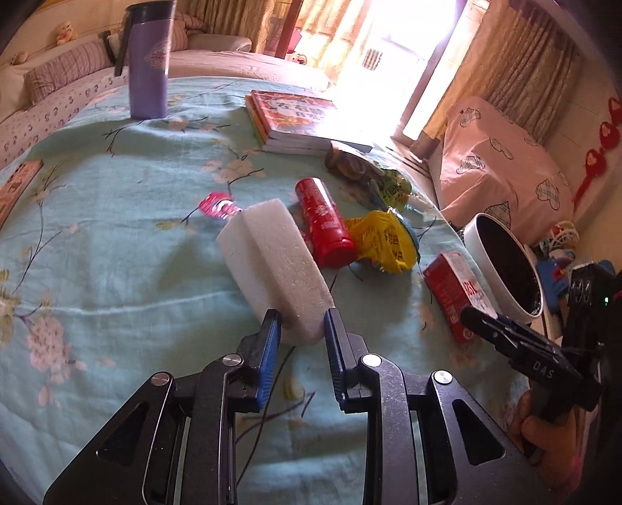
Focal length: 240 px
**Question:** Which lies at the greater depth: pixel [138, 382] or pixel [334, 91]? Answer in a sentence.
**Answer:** Measured from the camera, the farther of pixel [138, 382] and pixel [334, 91] is pixel [334, 91].

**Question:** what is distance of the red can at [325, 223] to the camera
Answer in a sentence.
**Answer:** In this image, the depth of the red can at [325, 223] is roughly 188 mm.

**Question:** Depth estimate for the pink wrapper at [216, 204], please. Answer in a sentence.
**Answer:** The z-distance from the camera to the pink wrapper at [216, 204] is 177 mm.

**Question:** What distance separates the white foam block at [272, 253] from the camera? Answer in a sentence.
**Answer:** The depth of the white foam block at [272, 253] is 129 mm.

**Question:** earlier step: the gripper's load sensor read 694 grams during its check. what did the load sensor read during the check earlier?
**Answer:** it read 694 grams.

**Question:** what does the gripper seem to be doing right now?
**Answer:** it seems to be grasping a white block, maybe to pick it up or move it.

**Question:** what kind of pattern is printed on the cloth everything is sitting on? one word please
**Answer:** floral

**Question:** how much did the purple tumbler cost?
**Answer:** i can't tell the tumbler's price from a photo.

